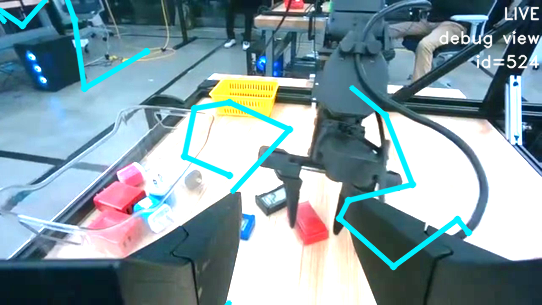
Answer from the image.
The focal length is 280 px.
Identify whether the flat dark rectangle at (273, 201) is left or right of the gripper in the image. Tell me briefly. left
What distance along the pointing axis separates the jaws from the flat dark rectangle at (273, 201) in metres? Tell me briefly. I'd say 0.276 m.
